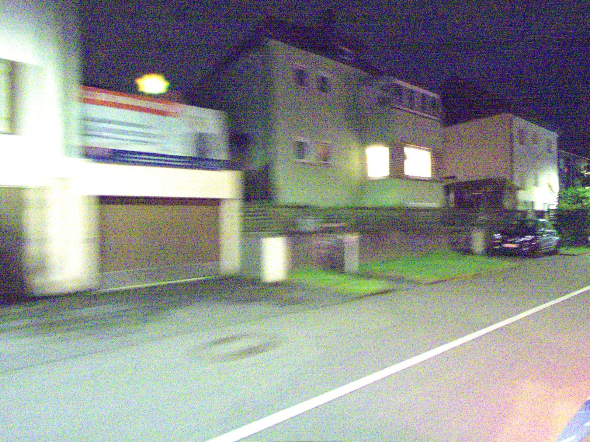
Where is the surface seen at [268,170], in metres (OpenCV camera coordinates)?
(-0.96, -1.80, 13.48)

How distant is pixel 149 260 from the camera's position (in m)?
9.05

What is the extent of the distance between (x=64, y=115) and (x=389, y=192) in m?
11.4

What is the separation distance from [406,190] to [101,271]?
1158 centimetres

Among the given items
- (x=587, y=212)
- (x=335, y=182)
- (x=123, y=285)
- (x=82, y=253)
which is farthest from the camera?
(x=587, y=212)

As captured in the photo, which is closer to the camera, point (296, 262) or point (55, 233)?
point (55, 233)

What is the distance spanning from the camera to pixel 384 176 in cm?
1520

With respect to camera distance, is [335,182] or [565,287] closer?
[565,287]

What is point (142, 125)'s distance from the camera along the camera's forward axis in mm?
8955

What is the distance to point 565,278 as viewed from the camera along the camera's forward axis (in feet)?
29.1

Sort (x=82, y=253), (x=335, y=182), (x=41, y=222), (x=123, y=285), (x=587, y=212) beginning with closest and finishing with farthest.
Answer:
(x=41, y=222)
(x=82, y=253)
(x=123, y=285)
(x=335, y=182)
(x=587, y=212)

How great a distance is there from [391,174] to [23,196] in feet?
39.7

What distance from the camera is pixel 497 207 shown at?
52.5ft

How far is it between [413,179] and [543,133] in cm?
1550

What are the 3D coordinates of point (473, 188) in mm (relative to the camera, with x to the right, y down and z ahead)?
(9939, -1773, 20040)

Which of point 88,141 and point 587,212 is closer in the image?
point 88,141

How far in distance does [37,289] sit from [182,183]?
12.1ft

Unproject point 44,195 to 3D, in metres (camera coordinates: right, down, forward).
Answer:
(-5.05, -0.49, 7.56)

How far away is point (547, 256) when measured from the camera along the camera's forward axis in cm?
1408

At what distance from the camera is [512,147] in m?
21.3

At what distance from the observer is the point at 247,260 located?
386 inches

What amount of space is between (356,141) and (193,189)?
8.66 metres

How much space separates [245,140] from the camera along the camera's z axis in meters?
14.5
